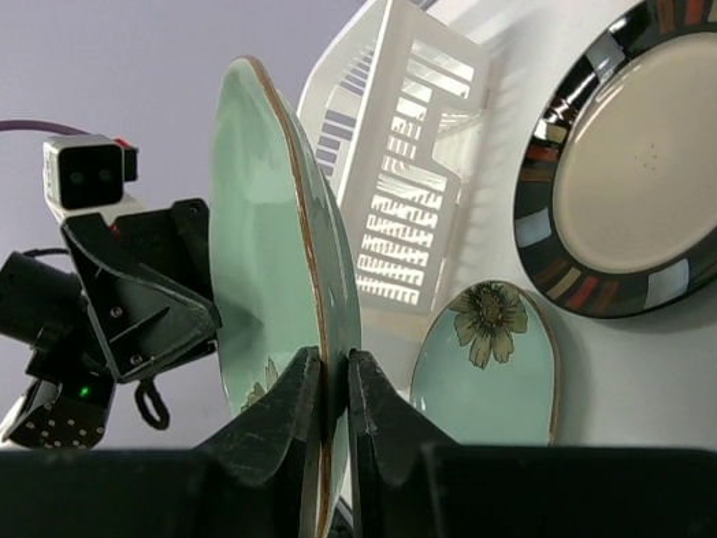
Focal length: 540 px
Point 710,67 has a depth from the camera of 33 centimeters.
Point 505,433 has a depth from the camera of 42 centimeters.
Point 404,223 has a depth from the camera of 54 centimeters.
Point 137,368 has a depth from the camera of 28 centimeters.
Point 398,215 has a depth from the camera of 53 centimeters.
